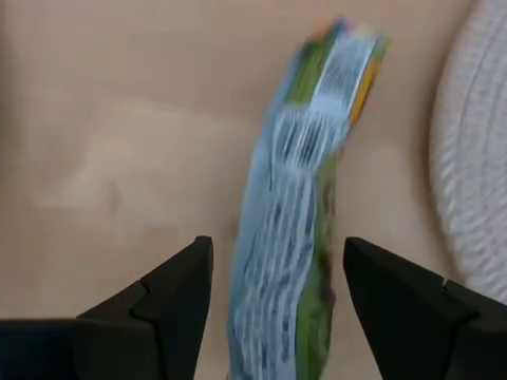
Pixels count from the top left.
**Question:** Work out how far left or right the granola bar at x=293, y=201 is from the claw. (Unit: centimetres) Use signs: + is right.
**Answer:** +0.3

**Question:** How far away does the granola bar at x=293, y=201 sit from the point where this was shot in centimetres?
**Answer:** 9.6

